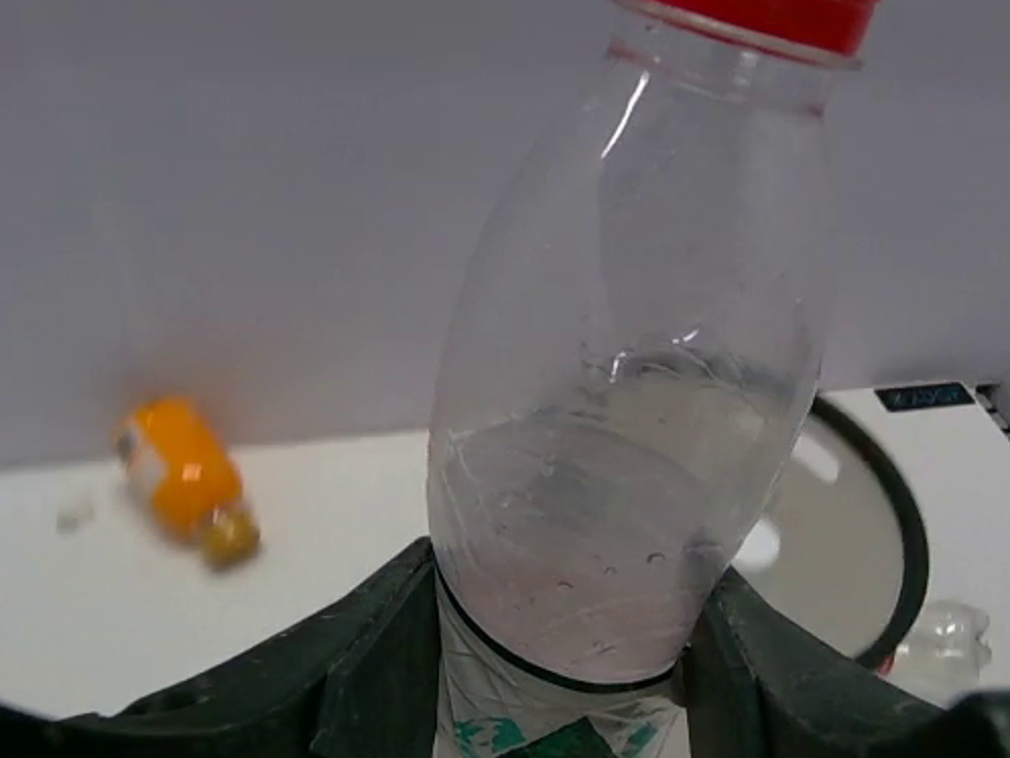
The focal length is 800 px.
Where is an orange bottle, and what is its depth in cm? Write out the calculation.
Pixel: (183, 472)
Edges: (139, 411), (242, 557)
Span in the image = sqrt((242 - 139)^2 + (557 - 411)^2) = 179 px
Actual span ≈ 12.4 cm
Depth = focal length * actual span / span in the image = 800 * 12.4 / 179 = 55.4 cm
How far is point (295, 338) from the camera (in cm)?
57.8
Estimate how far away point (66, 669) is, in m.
0.509
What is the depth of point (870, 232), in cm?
65.4
